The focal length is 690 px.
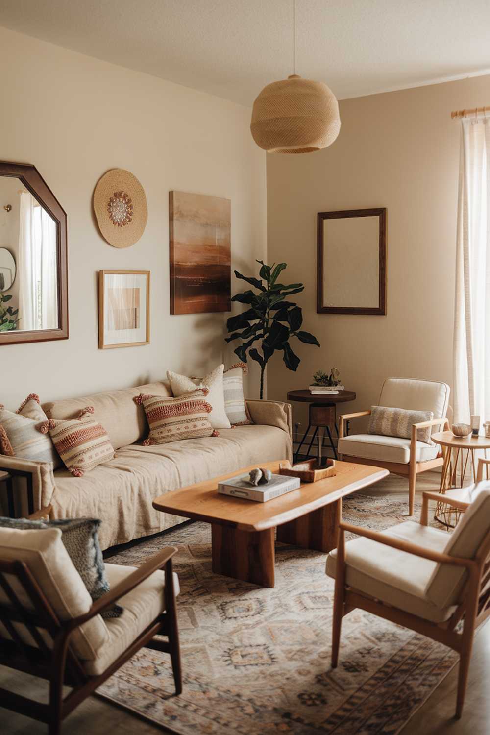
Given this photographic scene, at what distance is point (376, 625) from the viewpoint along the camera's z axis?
3094mm

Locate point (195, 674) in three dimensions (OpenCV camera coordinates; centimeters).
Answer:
(-19, 119, 268)

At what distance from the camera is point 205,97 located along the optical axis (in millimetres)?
5645

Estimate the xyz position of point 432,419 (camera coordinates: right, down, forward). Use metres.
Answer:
(1.35, 0.37, 5.00)

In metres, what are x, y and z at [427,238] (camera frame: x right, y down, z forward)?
(1.46, -1.03, 5.54)

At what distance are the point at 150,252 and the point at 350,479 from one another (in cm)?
241

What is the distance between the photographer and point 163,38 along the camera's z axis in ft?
14.3

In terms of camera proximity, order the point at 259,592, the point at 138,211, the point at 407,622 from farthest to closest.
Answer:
1. the point at 138,211
2. the point at 259,592
3. the point at 407,622

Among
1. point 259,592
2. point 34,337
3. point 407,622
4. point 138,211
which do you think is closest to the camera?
point 407,622

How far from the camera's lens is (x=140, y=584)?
241 centimetres

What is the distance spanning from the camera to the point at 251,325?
6.16 meters

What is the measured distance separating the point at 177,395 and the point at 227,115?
98.7 inches

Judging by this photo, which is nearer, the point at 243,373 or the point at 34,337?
the point at 34,337

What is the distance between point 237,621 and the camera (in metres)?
3.14

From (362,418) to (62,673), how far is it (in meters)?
4.34

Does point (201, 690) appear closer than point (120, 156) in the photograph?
Yes

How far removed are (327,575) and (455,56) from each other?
3.70m

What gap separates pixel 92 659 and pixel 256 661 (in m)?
0.92

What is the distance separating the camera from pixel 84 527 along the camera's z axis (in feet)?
6.88

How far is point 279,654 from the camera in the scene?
284cm

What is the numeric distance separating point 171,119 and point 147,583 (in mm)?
3951

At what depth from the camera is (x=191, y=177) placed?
5578mm

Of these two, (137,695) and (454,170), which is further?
(454,170)
